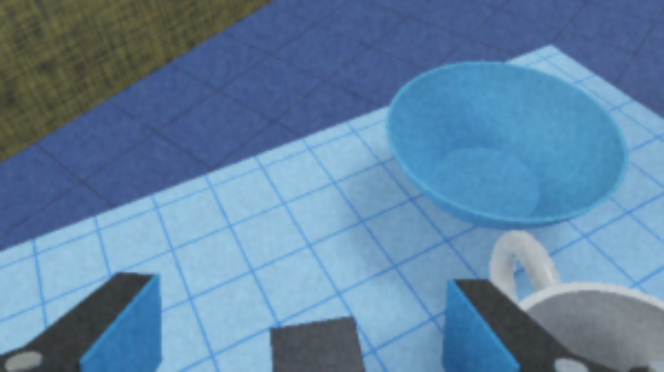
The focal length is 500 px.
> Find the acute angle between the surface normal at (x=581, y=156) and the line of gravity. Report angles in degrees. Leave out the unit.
56
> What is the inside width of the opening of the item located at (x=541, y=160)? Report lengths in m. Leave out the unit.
0.11
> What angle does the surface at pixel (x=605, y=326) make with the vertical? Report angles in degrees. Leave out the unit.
0
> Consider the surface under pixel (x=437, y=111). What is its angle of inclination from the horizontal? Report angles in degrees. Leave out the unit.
55
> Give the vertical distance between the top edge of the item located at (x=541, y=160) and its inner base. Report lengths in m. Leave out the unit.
0.04
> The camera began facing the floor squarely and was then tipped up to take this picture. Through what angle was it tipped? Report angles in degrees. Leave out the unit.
41
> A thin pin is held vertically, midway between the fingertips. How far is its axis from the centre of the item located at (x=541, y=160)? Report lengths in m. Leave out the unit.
0.16
